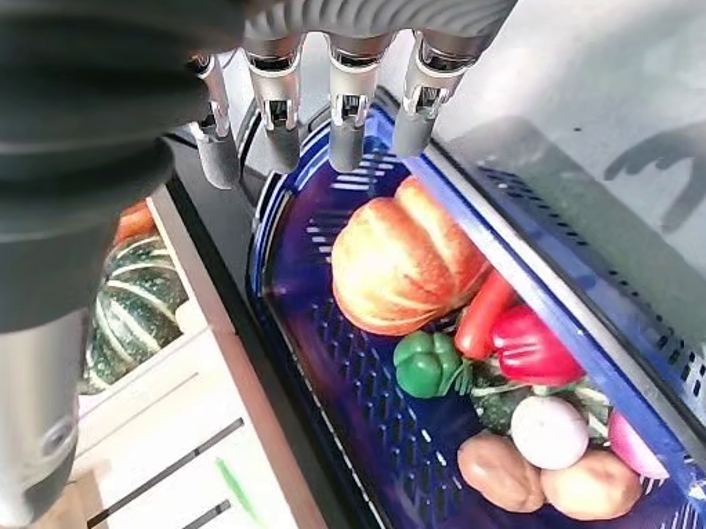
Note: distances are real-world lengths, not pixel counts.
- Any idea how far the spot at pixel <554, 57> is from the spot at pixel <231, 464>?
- 0.680m.
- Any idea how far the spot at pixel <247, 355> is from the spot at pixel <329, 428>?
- 0.121m.
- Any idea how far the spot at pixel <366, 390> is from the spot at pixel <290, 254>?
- 0.197m.
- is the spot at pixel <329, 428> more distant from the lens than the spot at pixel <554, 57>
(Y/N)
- N.
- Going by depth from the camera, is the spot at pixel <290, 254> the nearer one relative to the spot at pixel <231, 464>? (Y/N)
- N.
